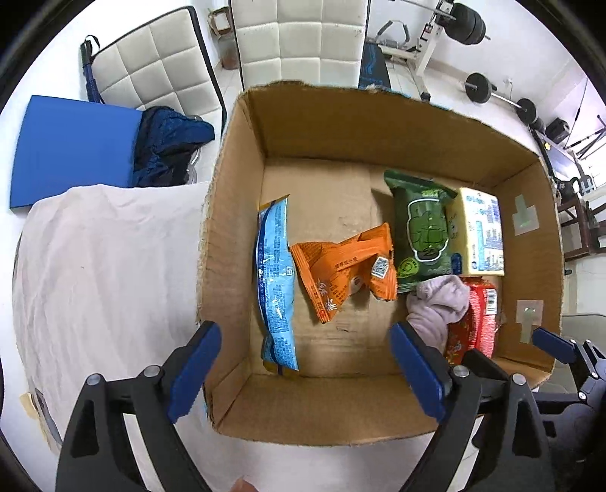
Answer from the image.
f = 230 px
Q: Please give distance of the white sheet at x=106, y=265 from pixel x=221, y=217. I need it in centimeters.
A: 23.9 centimeters
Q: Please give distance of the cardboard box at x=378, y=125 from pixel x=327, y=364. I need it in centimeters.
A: 23.7 centimeters
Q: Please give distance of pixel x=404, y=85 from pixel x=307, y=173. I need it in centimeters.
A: 164.9 centimeters
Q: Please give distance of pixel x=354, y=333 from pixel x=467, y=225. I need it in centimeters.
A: 16.2 centimeters
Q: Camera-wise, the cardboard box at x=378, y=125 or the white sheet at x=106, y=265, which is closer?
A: the cardboard box
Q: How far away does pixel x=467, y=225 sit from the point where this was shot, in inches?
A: 7.7 inches
